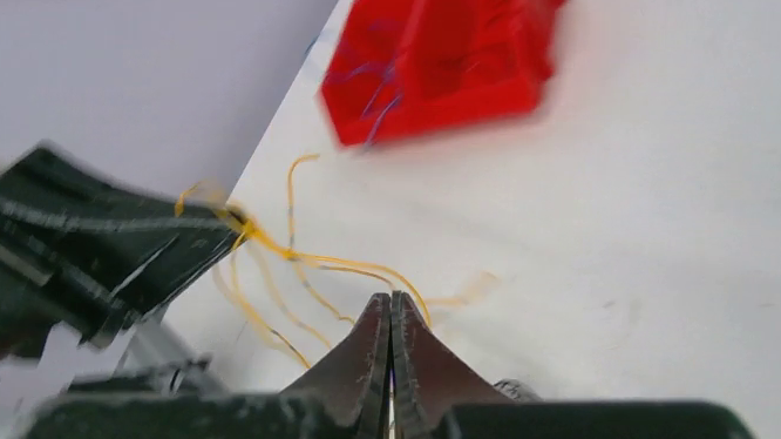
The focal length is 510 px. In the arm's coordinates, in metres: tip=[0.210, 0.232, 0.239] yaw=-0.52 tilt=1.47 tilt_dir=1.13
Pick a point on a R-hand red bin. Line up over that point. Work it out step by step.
R-hand red bin: pixel (441, 63)
Where the gripper would land: (633, 431)
Gap right in the image ~ -0.088 m
Gap up in the image ~ 0.354 m
Image right, in the arm's axes = (cos(yaw), sin(yaw)) = (cos(-0.52), sin(-0.52)) = (0.868, -0.497)
Image up, in the arm's axes = (-sin(yaw), cos(yaw)) = (0.497, 0.868)
Move = gap right * image right + gap up * image up = -0.088 * (0.868, -0.497) + 0.354 * (0.497, 0.868) = (0.100, 0.351) m
Target = tip + move = (0.210, 0.232) + (0.100, 0.351) = (0.310, 0.583) m
Distance to move = sqrt(0.100**2 + 0.351**2) = 0.365 m
Lined up to begin with (within 0.02 m)? 0.365 >= 0.02, so no
